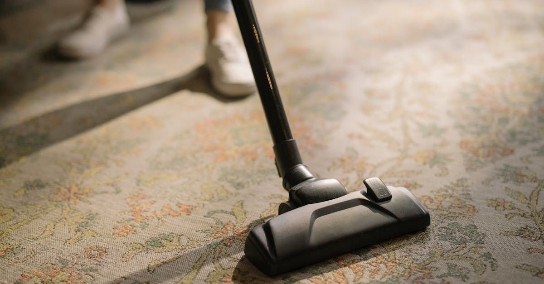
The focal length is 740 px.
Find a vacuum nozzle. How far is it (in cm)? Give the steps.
Pixel: (332, 228)
Edges: (244, 251), (420, 204)
Apparent size = √((420 - 244)² + (251 - 204)²) = 182 px
Actual size ≈ 23.1 cm
Depth = focal length · actual size / apparent size = 740 · 23.1 / 182 = 93.9 cm
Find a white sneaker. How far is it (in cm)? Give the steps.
Pixel: (95, 32)
Edges: (61, 54), (126, 12)
Apparent size = √((126 - 61)² + (54 - 12)²) = 77 px
Actual size ≈ 18.4 cm
Depth = focal length · actual size / apparent size = 740 · 18.4 / 77 = 176.8 cm
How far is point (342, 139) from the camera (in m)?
1.270
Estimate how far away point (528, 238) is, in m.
0.986
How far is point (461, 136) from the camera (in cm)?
125.5
